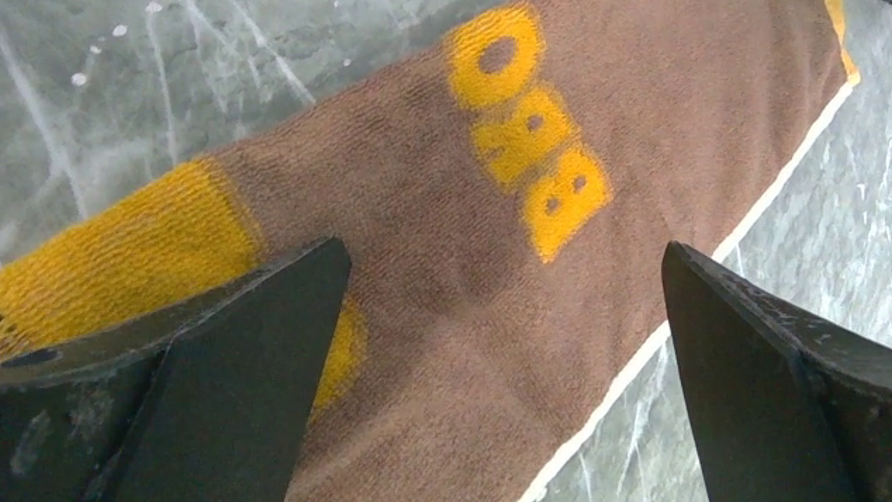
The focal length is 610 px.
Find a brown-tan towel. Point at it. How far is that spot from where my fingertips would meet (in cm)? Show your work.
Where the fingertips would meet: pixel (498, 252), depth ≈ 14.9 cm
Brown-tan towel: pixel (576, 138), depth ≈ 19.8 cm
Ahead = object depth - fingertip depth = 19.8 - 14.9 = 4.9 cm
Right of the fingertips ≈ 2.3 cm
Down from the fingertips ≈ -3.1 cm
Total distance = √(ahead² + right² + down²) = √(4.9² + 2.3² + (-3.1)²) = 6.2 cm
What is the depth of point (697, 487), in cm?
23.8
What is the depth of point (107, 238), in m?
0.118
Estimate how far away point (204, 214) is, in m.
0.129
